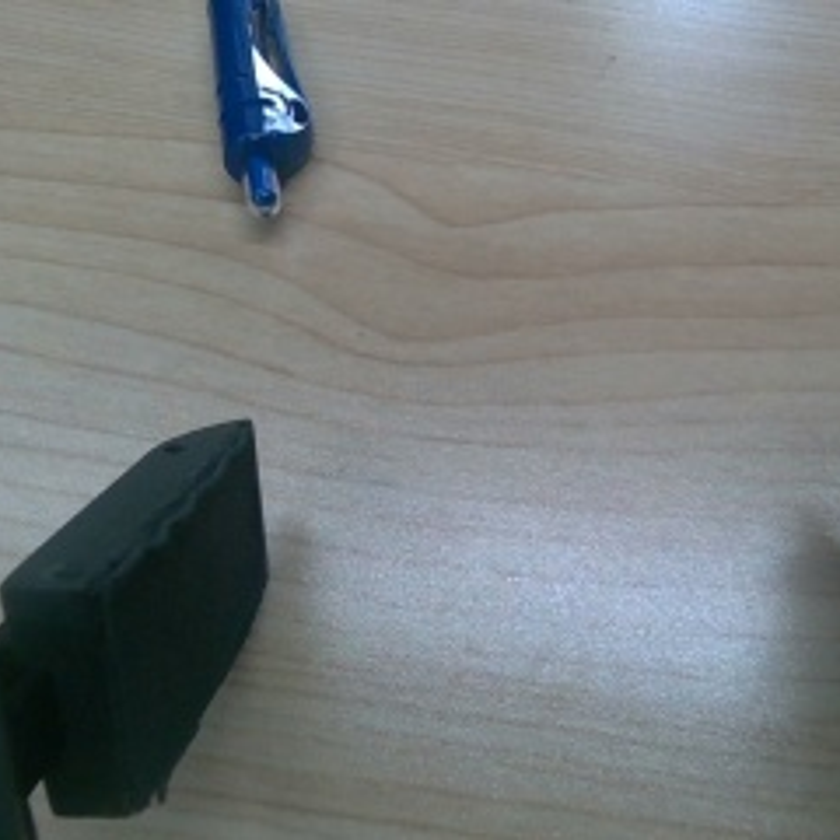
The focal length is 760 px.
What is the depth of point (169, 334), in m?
0.121
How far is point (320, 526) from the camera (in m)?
0.107
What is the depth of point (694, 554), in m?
0.106
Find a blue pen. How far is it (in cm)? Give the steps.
Location: (260, 96)
Edge pixels: (222, 110), (306, 102)
Apparent size = √((306 − 222)² + (110 − 102)²) = 84 px
Physical size ≈ 1.5 cm
Depth = focal length × physical size ÷ apparent size = 760 × 1.5 ÷ 84 = 13.6 cm
